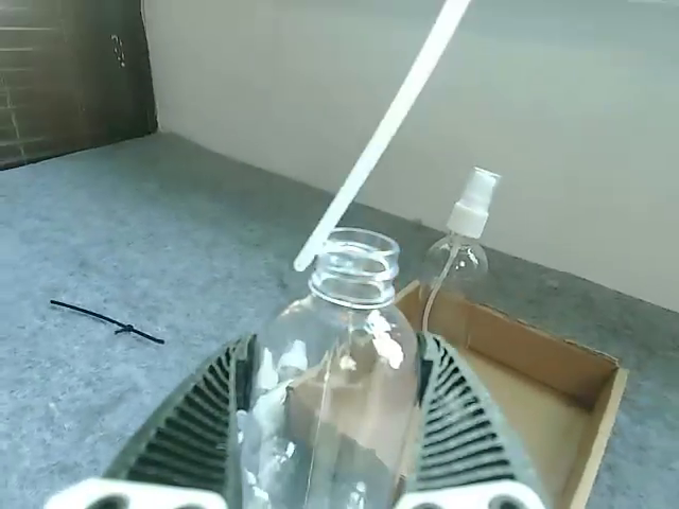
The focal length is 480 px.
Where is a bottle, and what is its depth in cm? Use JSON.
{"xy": [456, 262], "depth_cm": 30.4}
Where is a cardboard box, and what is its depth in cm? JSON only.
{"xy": [557, 389], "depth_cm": 33.1}
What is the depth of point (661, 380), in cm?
35.2
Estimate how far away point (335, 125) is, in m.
0.56
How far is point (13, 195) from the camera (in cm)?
53.5
